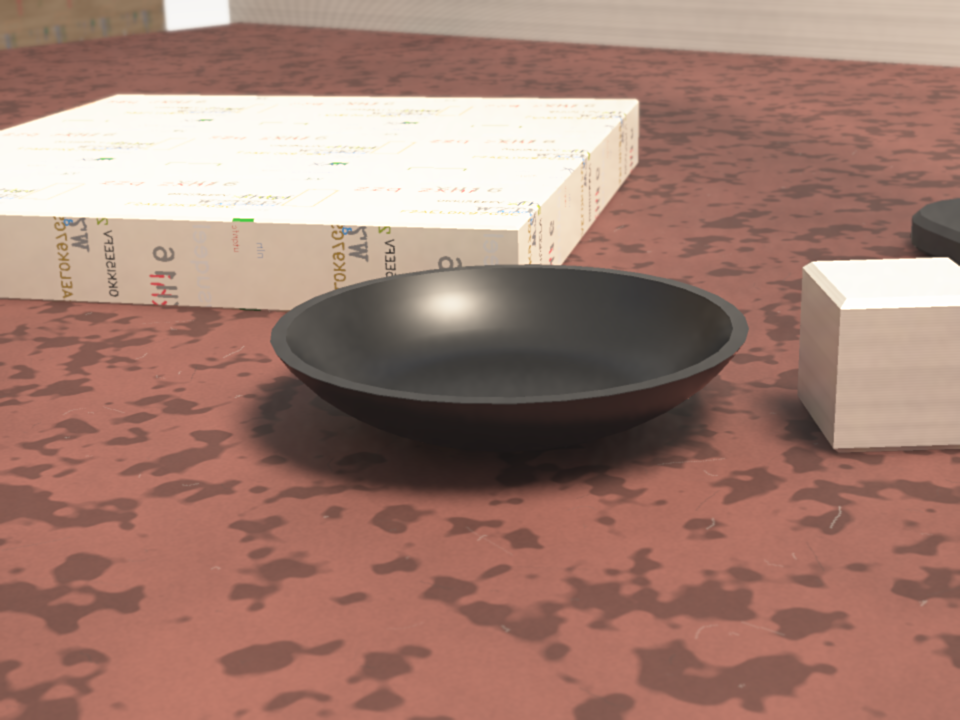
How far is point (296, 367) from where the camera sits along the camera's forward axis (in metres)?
0.267

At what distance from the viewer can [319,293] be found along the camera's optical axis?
0.364 metres

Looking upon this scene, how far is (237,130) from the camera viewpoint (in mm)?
492

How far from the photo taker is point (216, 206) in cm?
37.7

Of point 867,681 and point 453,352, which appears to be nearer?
point 867,681

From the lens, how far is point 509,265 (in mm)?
333

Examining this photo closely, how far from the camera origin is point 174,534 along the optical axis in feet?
0.801

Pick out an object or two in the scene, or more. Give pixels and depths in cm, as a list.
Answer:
- cube (882, 353): 26.4 cm
- box (296, 193): 39.0 cm

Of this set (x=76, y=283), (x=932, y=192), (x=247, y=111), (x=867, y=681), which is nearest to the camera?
(x=867, y=681)

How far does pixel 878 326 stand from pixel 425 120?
0.266 m

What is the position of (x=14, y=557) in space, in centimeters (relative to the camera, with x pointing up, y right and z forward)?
(-3.2, -7.5, 23.7)

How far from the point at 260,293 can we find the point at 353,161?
0.258ft

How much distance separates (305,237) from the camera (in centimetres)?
36.0

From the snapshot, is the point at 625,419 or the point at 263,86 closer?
the point at 625,419

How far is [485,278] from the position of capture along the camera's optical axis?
0.331 m

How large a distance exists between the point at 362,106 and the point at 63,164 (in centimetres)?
13.0

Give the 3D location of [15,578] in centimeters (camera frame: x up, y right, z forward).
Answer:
(-3.4, -7.2, 23.0)

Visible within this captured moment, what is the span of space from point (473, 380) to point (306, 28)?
81.9 cm
